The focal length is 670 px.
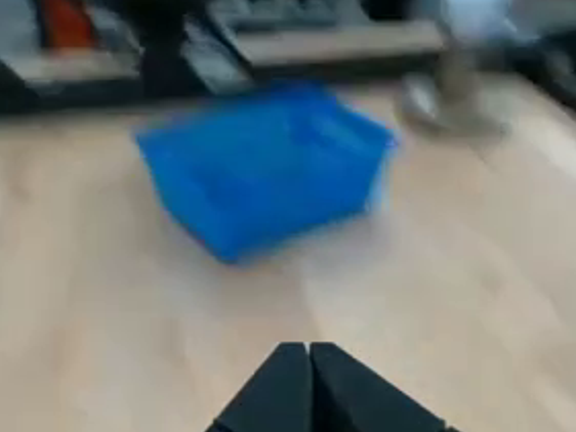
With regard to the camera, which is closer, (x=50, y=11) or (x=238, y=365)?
(x=238, y=365)

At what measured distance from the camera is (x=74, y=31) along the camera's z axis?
242.5cm

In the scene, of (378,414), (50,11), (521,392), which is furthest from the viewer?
(50,11)

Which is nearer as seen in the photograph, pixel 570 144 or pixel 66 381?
pixel 66 381

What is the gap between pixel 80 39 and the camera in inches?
96.05

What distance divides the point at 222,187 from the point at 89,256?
0.116 m

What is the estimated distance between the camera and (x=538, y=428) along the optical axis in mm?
319

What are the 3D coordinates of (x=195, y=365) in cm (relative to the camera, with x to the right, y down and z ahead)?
(-5.0, 8.0, 35.1)

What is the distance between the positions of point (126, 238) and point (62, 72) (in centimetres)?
30.0

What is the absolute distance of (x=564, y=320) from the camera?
15.21 inches

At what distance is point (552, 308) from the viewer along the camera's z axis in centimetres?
39.5

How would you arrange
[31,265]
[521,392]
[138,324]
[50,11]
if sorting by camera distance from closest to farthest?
[521,392] → [138,324] → [31,265] → [50,11]

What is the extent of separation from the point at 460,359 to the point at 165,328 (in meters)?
0.163

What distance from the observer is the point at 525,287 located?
412 mm

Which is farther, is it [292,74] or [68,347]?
[292,74]

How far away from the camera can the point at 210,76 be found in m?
0.652

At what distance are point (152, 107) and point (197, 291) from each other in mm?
293

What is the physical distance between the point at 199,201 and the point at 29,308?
0.121 metres

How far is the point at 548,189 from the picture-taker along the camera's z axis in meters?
0.513

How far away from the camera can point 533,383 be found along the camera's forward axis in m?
0.344

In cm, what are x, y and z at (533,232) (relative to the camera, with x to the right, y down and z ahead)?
(16.6, 1.2, 46.4)

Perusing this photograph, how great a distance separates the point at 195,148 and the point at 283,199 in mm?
103

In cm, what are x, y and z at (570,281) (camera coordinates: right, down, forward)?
(17.1, 4.1, 41.7)
